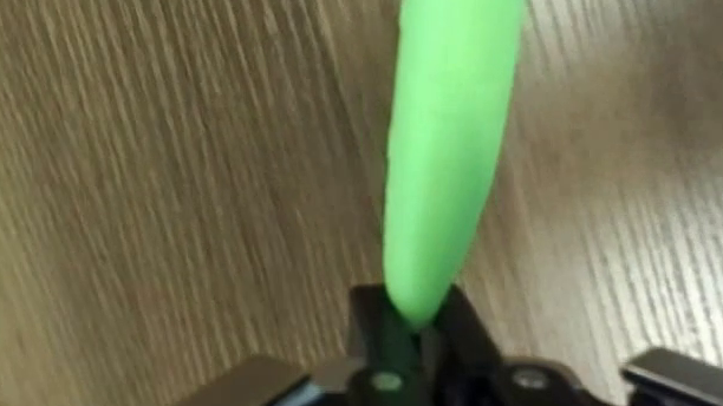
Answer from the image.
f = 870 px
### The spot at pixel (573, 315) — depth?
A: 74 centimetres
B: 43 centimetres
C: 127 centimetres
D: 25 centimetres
D: 25 centimetres

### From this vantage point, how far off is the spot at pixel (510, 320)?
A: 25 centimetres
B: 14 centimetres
A: 25 centimetres

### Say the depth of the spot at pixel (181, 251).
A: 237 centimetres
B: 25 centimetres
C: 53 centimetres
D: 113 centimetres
B: 25 centimetres

